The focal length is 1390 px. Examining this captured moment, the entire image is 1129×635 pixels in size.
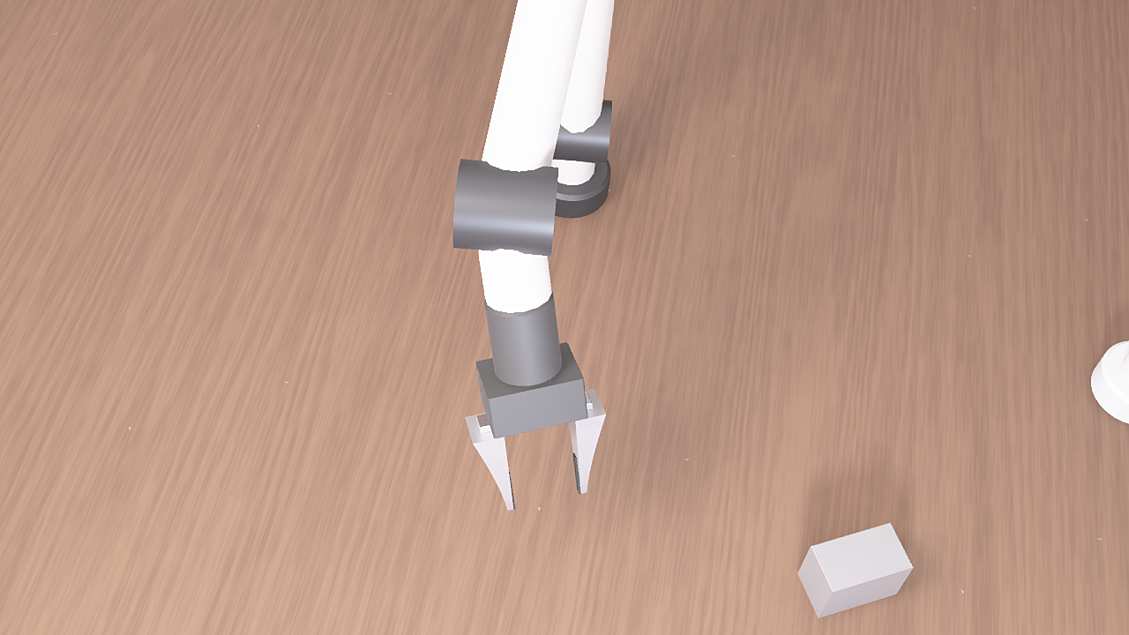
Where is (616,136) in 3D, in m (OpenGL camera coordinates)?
(0.055, 0.192, -1.465)

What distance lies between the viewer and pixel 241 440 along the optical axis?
1232 mm

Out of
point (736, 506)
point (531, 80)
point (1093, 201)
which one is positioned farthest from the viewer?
point (1093, 201)

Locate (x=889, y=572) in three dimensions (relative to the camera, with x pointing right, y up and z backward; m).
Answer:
(0.266, -0.209, -1.136)

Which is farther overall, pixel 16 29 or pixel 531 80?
pixel 16 29

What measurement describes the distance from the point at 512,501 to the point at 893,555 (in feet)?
1.062

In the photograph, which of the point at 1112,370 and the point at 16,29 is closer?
the point at 1112,370

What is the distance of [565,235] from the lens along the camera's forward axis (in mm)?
1385

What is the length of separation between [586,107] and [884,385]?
1.257ft

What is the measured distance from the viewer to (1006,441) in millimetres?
1280

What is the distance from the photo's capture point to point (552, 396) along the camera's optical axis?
1006 millimetres

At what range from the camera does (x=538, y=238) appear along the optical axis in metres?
0.929

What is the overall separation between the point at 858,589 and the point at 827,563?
0.035m

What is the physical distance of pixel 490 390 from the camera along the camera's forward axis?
3.294ft

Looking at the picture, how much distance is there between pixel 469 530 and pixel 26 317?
0.467 meters

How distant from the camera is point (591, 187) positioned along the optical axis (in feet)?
4.518

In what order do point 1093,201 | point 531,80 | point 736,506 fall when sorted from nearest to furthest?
1. point 531,80
2. point 736,506
3. point 1093,201

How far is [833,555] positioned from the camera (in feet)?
3.745

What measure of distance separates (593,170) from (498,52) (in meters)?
0.227

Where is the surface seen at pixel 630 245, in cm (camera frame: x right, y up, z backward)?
(6.6, 7.2, -138.3)

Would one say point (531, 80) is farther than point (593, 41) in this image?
No

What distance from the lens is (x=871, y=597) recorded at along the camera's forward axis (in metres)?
1.170

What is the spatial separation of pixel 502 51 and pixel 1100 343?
693mm
